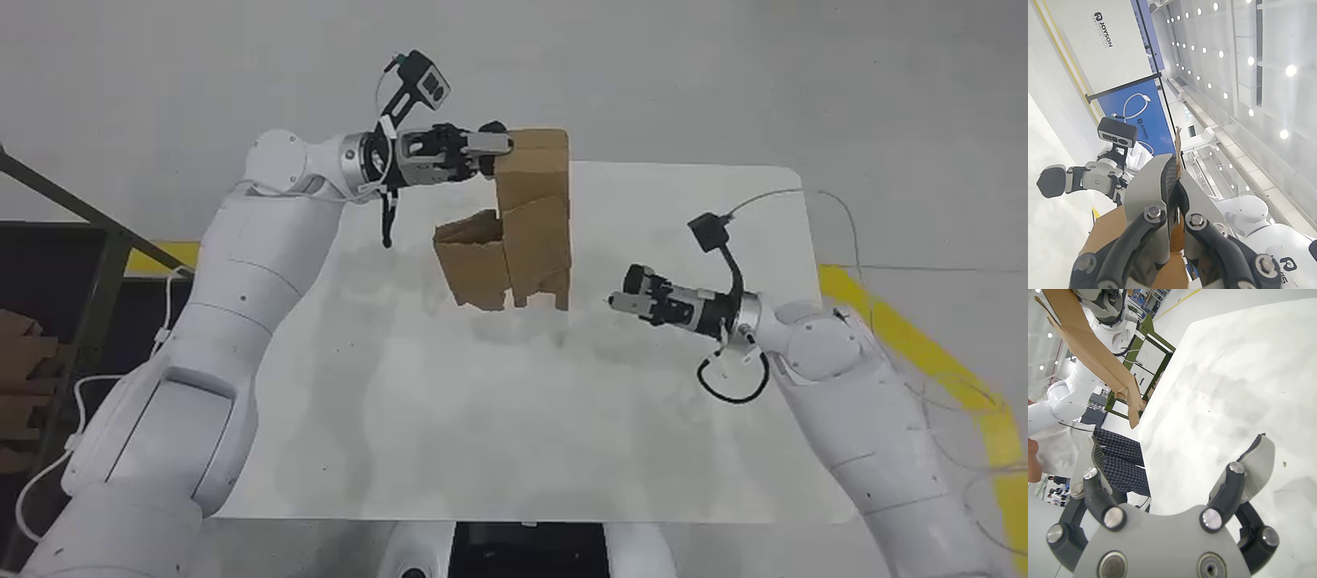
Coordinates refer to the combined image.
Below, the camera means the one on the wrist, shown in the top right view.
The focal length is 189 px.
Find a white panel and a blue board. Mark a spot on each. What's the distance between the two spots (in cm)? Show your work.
White panel: pixel (1093, 31), depth ≈ 234.6 cm
Blue board: pixel (1114, 106), depth ≈ 297.2 cm
Offset in the image plane ≈ 78.3 cm
Depth offset = 297.2 − 234.6 = 62.6 cm
Distance = √(offset in the image plane² + depth offset²) = √(78.3² + 62.6²) = 100.2 cm
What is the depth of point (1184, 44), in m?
6.784
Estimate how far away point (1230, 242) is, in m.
0.078
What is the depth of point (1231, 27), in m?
4.816
